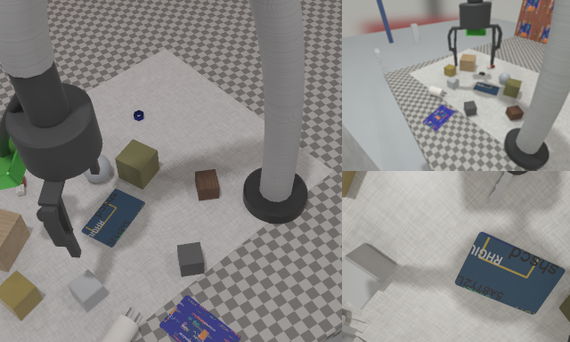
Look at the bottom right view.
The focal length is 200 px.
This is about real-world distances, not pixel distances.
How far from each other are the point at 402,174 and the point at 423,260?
70 millimetres

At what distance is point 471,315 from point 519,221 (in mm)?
100

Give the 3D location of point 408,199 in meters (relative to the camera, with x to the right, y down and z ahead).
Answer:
(-0.037, -0.044, 0.155)

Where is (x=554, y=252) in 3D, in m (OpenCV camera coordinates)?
(0.085, -0.004, 0.168)

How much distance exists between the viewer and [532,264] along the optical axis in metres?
0.172

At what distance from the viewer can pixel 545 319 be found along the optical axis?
0.194m

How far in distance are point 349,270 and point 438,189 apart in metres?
0.087

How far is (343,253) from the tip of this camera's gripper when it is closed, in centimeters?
12.9

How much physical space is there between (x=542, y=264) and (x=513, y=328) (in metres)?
0.073

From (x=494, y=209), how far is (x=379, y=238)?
0.097 meters

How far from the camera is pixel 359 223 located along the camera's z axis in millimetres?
163

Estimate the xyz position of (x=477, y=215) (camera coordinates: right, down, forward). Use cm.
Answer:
(1.8, -3.3, 15.8)

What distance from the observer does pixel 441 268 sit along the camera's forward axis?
0.176 meters

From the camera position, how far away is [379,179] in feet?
0.493

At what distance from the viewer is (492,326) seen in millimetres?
198

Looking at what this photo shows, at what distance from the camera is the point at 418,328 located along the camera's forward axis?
200 millimetres

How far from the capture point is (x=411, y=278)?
0.180 metres

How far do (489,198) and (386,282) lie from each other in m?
0.116

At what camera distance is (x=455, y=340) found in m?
0.205
